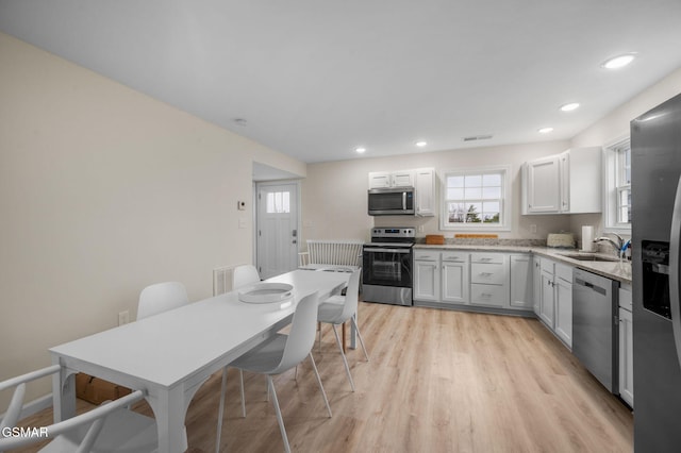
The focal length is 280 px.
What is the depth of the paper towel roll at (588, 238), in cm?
314.8
